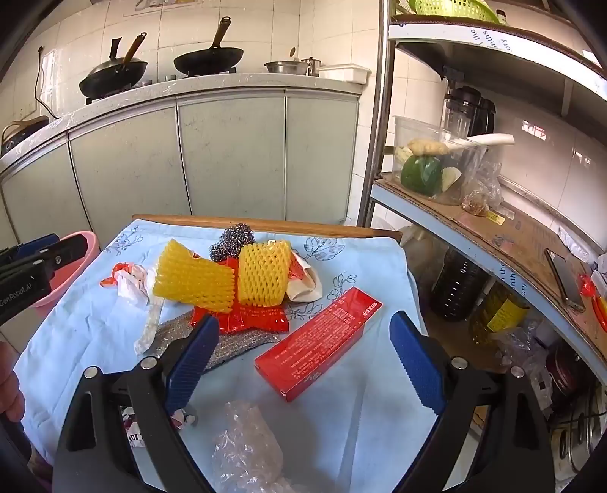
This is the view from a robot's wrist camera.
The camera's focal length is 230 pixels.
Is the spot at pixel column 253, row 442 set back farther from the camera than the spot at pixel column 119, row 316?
Nope

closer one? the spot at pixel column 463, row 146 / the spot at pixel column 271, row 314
The spot at pixel column 271, row 314 is nearer the lens.

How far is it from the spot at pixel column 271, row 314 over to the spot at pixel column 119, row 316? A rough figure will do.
Best guess: 20 centimetres.

